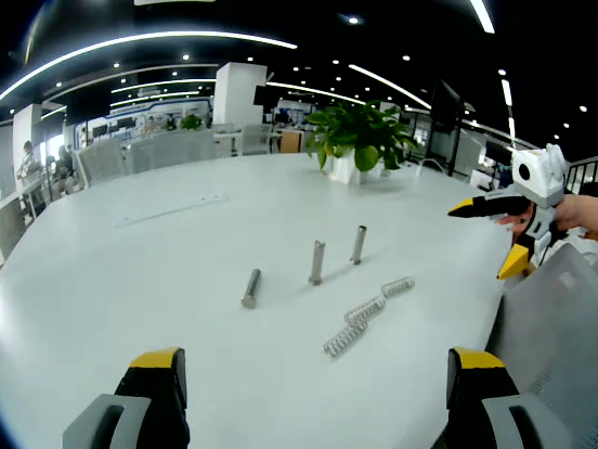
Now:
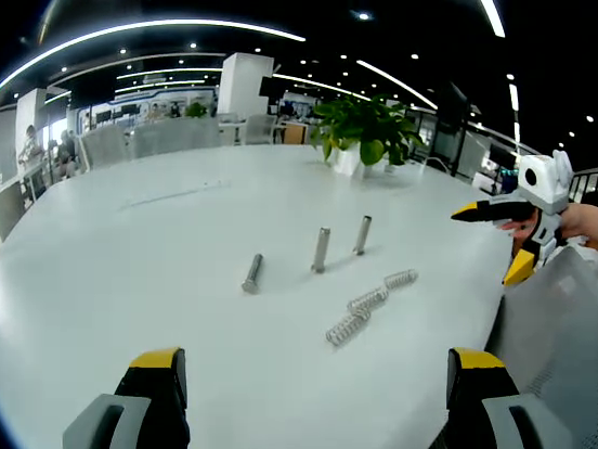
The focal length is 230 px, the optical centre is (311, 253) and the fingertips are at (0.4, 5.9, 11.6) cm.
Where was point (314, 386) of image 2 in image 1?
[313, 398]
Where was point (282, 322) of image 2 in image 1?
[280, 336]
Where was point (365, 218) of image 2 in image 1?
[360, 228]
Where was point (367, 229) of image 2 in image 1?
[363, 238]
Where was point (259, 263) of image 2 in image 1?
[257, 278]
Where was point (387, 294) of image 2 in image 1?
[384, 303]
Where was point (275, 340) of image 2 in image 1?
[274, 353]
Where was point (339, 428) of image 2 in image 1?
[338, 439]
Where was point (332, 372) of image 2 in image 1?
[330, 383]
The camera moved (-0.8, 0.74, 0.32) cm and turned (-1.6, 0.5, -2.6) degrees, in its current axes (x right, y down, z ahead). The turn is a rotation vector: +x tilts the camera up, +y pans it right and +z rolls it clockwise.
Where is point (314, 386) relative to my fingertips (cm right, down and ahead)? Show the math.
In image 1: (313, 398)
Lens distortion: too large to triangulate
Depth by eye ≈ 16.6 cm
Right of the camera ≈ 0.3 cm
Down from the camera ≈ 10.9 cm
Offset = (right, down, depth) − fingertips = (0.3, 10.9, 16.6) − (0.4, 5.9, 11.6) = (-0.1, 5.0, 5.0) cm
If I closed now, would that point be between the fingertips? no
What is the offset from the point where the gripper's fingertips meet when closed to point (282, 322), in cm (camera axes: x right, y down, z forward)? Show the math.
In image 1: (280, 336)
Lens distortion: small
With the camera's turn undone = (280, 336) rotated by (1.6, -0.5, 2.6) degrees = (275, 327)
Parallax in x = 275 − 282 = -7 px, too small to triangulate
Depth by eye ≈ 21.8 cm
Right of the camera ≈ -2.9 cm
Down from the camera ≈ 6.8 cm
Offset = (right, down, depth) − fingertips = (-2.9, 6.8, 21.8) − (0.4, 5.9, 11.6) = (-3.3, 0.9, 10.2) cm
If I closed now, would that point be between the fingertips? no
